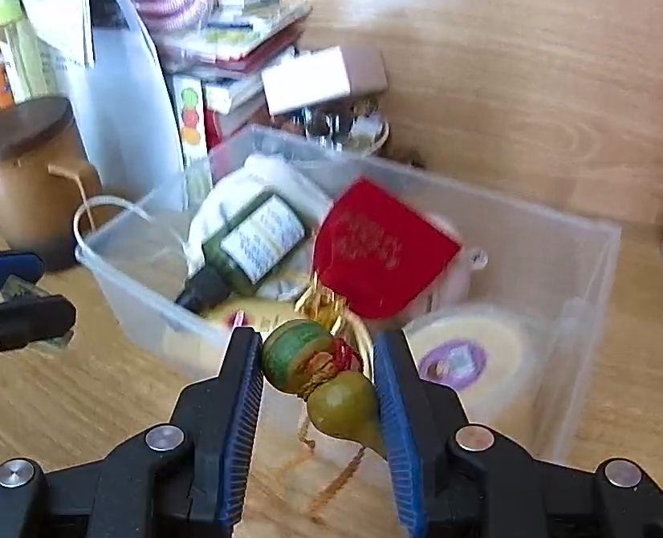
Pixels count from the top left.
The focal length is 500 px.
For the surface at <529, 92> versus the surface at <119, 398>, closer to the camera is the surface at <119, 398>.
As the crow flies, the surface at <119, 398> to the surface at <111, 18> is 0.26 meters.
Straight-line distance, the gourd charm near <321, 373> to the surface at <512, 282>: 0.21 meters.
Of the two, the surface at <160, 396> and the gourd charm near <321, 373>, the farther is the surface at <160, 396>.
Between the surface at <348, 437> and the surface at <7, 42>, the greater distance from the camera belongs to the surface at <7, 42>.
Seen from the camera, the surface at <512, 282> lies at a depth of 0.30 meters.
